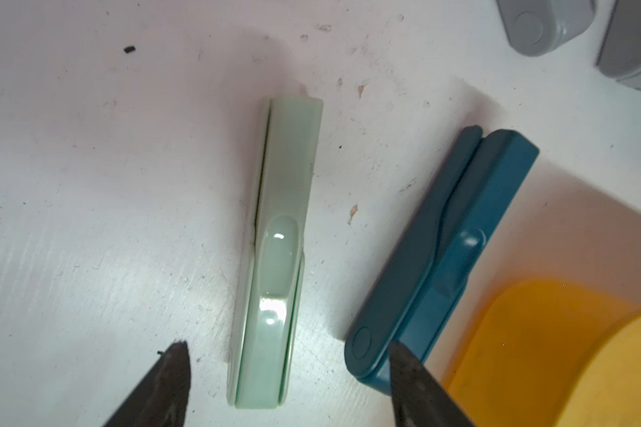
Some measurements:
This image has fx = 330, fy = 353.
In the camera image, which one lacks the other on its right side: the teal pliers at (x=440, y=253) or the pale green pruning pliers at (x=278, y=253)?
the teal pliers
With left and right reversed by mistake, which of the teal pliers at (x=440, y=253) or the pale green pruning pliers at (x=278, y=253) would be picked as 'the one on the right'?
the pale green pruning pliers
